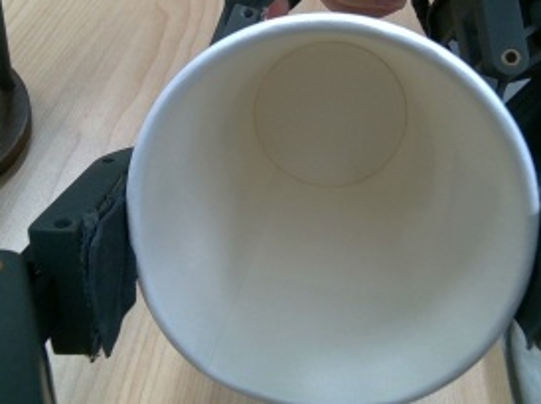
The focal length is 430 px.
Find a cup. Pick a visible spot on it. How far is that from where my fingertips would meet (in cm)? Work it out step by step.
Where the fingertips would meet: at (297, 175), depth ≈ 11.2 cm
Cup: at (332, 217), depth ≈ 12.5 cm
Ahead = object depth − fingertip depth = 12.5 − 11.2 = 1.3 cm
Right of the fingertips ≈ 1.2 cm
Down from the fingertips ≈ 1.3 cm
Straight-line distance = √(ahead² + right² + down²) = √(1.3² + 1.2² + 1.3²) = 2.2 cm
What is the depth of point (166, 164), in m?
0.082
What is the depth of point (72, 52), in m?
0.270
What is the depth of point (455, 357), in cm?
7.6
